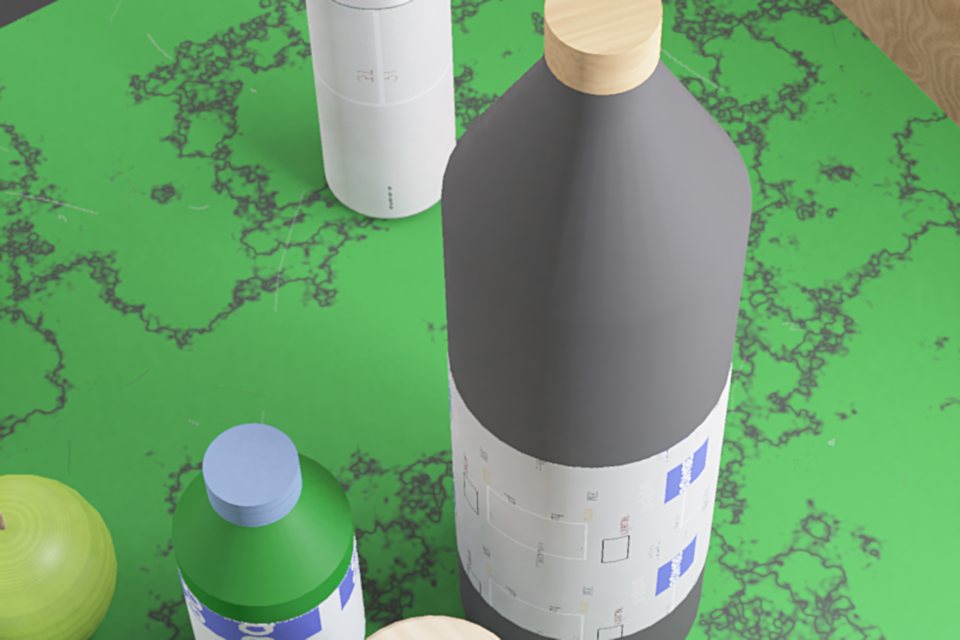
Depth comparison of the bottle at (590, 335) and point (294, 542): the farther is point (294, 542).
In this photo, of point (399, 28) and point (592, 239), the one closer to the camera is point (592, 239).
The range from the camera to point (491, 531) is 77.9 cm.
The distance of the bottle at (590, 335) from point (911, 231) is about 33.2 cm.
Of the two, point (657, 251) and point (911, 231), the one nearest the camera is point (657, 251).
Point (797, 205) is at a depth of 96.7 cm.
